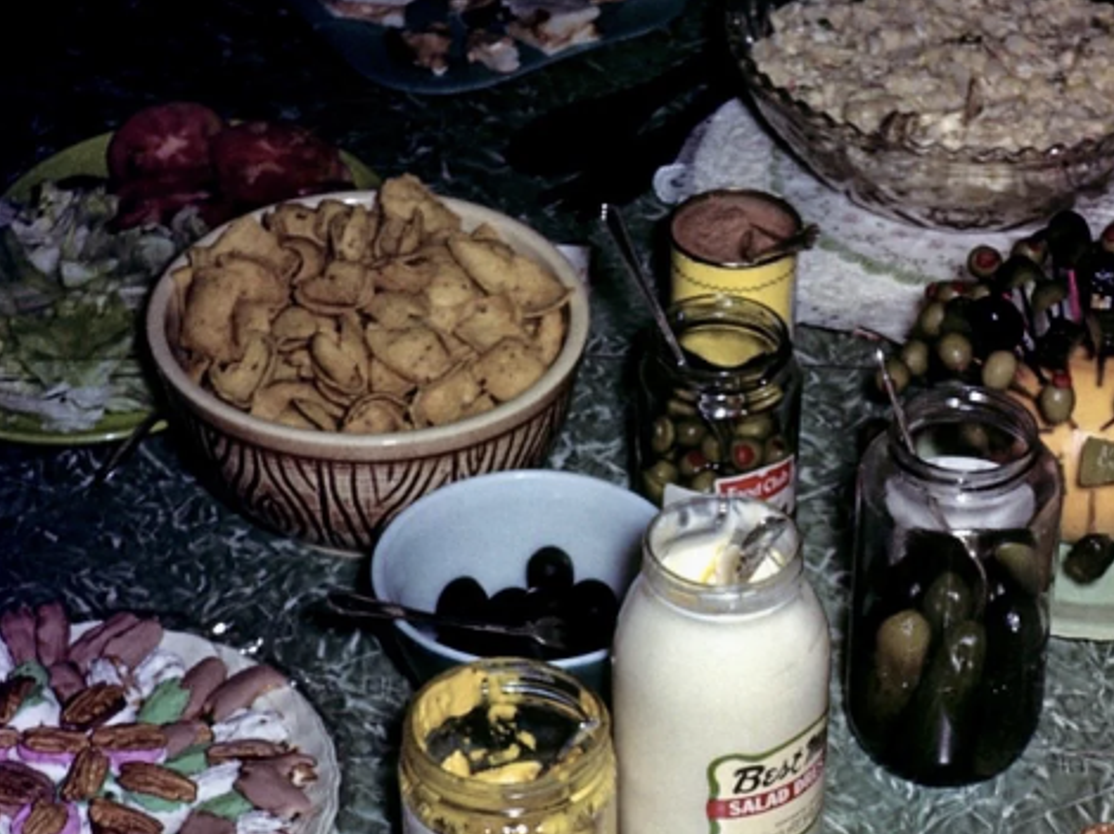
Ranking the spot at (195, 140) and the spot at (200, 752) by distance from the camera, which comes out farther?
=> spot at (195, 140)
distance camera the ceramic bowl of corn chip at (366, 356)
[feet] Just the number.
=> 5.8
What's the depth of the spot at (214, 733) in this frame? [feet] Just the number.
=> 5.6
Depth reading at the lace doily? [feet] Just the number.
=> 6.5
Tell me how far into the scene the spot at (273, 266) sits, measured from the camera. [feet] Just the number.
=> 5.9
Not the pixel distance, the real one: how far is the lace doily at (904, 259) from the ceramic bowl of corn chip at (366, 356)? [feet] Just the number.
=> 1.2
In three-dimensional space, how far apart are the spot at (195, 140) and the spot at (200, 752)? [feet] Just the number.
=> 1.5
